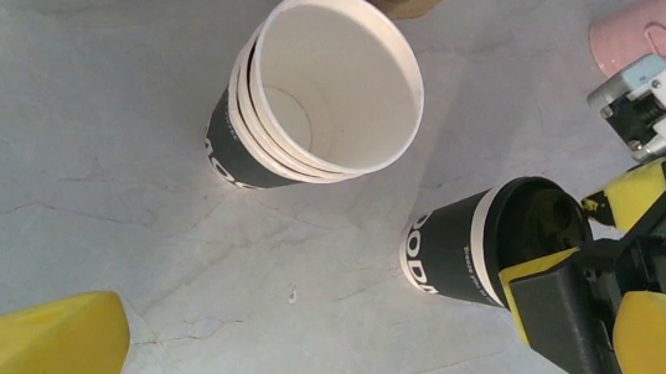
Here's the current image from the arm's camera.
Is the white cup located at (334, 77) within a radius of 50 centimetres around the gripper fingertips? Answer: yes
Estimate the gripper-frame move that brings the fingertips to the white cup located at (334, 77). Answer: 2.0 centimetres left / 2.2 centimetres down / 20.2 centimetres forward
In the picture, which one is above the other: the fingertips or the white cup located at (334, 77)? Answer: the white cup located at (334, 77)
